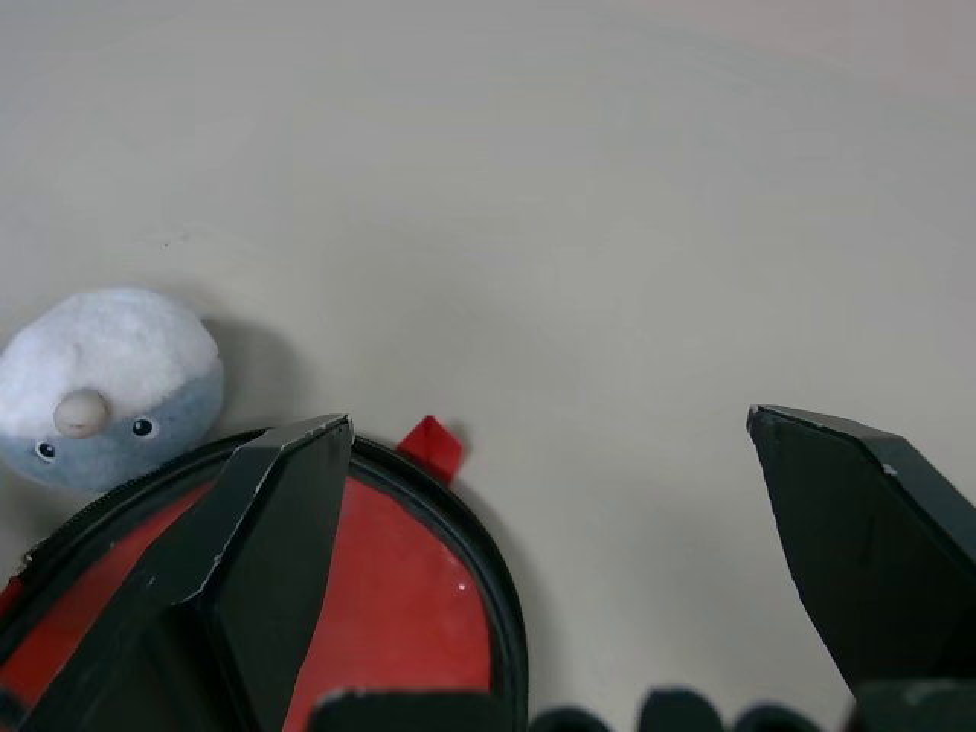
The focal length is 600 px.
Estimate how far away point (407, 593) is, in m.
0.21
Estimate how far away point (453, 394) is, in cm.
26.3
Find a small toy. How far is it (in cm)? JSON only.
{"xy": [99, 391], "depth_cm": 20.7}
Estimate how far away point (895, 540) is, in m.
0.07
